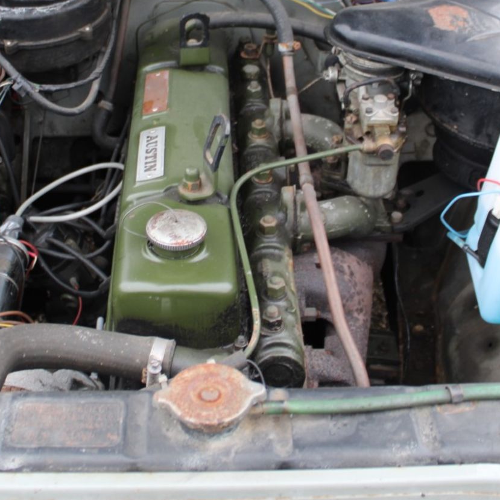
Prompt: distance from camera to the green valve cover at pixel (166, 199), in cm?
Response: About 100.7 centimetres

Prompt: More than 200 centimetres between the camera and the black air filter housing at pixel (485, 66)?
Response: No

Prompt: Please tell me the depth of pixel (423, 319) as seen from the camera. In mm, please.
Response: About 1221 millimetres

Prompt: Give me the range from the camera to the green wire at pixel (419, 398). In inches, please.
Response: About 28.7 inches

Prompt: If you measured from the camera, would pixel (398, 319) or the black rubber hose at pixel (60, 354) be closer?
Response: The black rubber hose at pixel (60, 354)

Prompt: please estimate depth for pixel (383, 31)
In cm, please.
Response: About 104.3 centimetres

